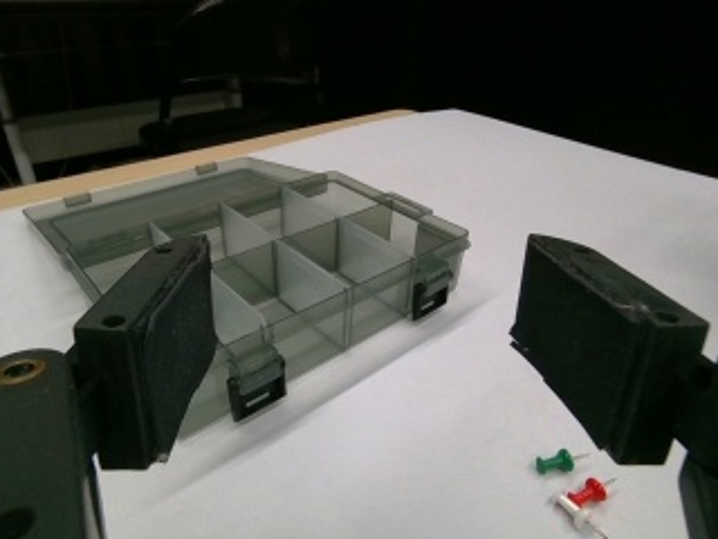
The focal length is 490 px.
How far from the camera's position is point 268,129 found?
4.000 ft

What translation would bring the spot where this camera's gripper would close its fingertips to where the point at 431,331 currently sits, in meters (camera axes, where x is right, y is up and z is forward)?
(0.036, -0.029, 0.167)

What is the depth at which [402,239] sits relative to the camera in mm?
335

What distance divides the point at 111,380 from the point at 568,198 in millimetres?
459

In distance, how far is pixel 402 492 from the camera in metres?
0.192

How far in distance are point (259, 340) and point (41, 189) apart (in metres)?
0.363

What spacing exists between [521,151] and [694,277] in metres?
0.265

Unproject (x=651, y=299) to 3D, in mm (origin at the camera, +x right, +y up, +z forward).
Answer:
(46, -5, 79)

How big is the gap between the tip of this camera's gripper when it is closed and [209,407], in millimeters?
125

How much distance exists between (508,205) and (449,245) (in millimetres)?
177

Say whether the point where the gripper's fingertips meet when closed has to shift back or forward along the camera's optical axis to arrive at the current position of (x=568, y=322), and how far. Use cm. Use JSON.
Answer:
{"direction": "back", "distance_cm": 2.5}

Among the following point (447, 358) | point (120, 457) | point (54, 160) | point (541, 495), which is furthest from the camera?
point (54, 160)

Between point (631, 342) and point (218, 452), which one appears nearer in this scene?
point (631, 342)

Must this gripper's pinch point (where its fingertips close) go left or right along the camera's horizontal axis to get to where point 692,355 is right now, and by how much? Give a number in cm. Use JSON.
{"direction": "right", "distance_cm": 4.4}

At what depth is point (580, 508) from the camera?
18.9 cm

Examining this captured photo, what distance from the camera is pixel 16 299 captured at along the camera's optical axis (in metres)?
0.279

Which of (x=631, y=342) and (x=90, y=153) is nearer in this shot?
(x=631, y=342)

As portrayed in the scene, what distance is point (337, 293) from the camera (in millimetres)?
232

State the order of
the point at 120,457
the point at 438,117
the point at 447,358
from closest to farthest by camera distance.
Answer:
the point at 120,457
the point at 447,358
the point at 438,117

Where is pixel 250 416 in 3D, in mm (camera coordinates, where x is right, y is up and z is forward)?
(-49, -66, 217)

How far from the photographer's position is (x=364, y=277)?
0.304 meters

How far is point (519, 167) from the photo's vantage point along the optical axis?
1.721 feet

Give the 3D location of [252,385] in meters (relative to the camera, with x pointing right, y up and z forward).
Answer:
(-0.045, -0.049, 0.205)

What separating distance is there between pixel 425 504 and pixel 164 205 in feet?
0.980

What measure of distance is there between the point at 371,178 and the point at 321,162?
0.060m

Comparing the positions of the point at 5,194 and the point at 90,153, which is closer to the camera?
the point at 5,194

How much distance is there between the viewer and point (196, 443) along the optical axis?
202mm
